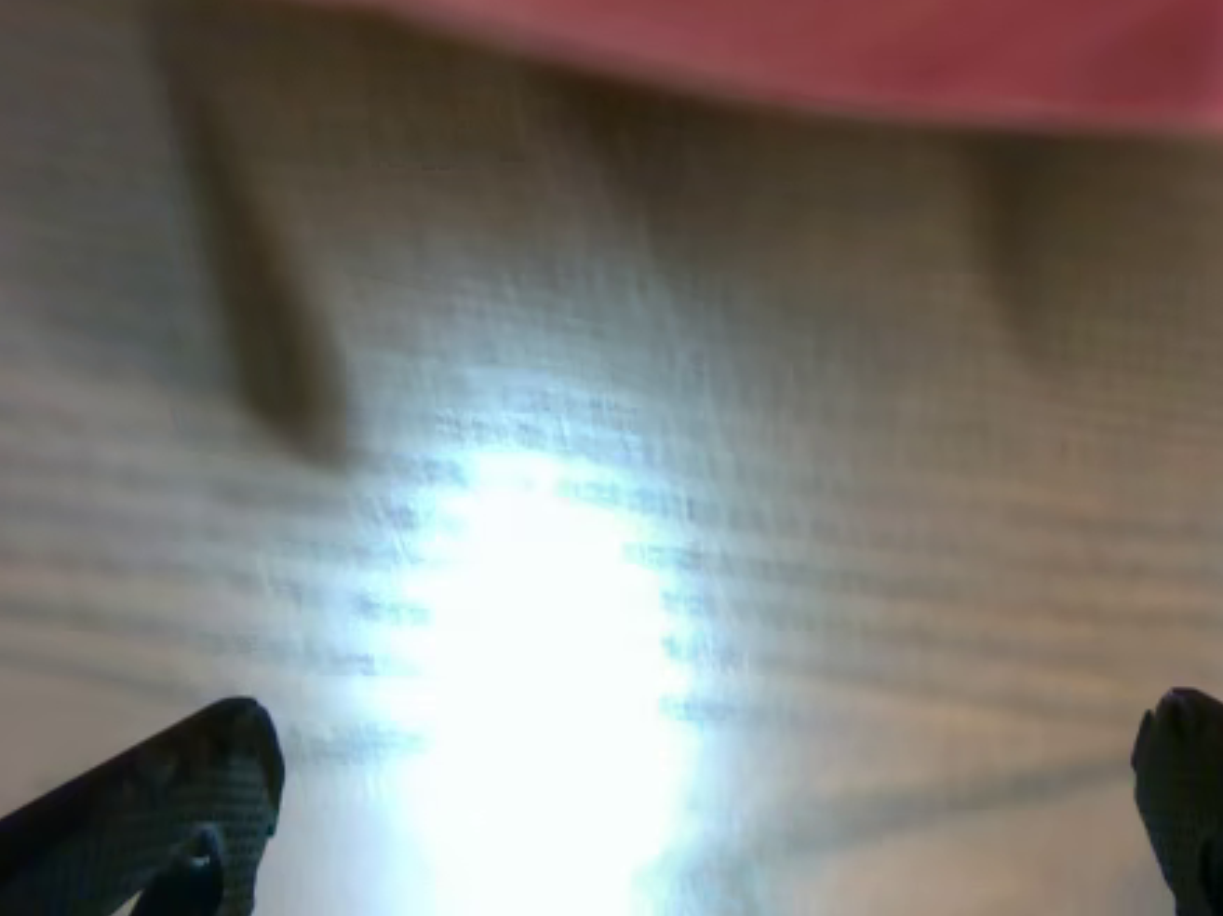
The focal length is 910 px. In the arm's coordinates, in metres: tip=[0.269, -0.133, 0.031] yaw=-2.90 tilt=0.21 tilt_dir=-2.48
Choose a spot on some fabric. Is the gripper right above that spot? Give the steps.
Fabric: pixel (1190, 23)
Where the gripper would land: (648, 544)
Error right in the picture ≈ 0.073 m
Error up in the picture ≈ 0.073 m
Picture right, in the arm's axes = (cos(yaw), sin(yaw)) = (cos(-2.90), sin(-2.90)) = (-0.971, -0.239)
Picture up, in the arm's axes = (-sin(yaw), cos(yaw)) = (0.239, -0.971)
Move = error right * picture right + error up * picture up = 0.073 * (-0.971, -0.239) + 0.073 * (0.239, -0.971) = (-0.053, -0.088) m
Target = tip + move = (0.269, -0.133) + (-0.053, -0.088) = (0.216, -0.221) m
Length of the move = sqrt((-0.053)^2 + (-0.088)^2) = 0.103 m
Lined up (within 0.02 m)? 0.103 >= 0.02, so no
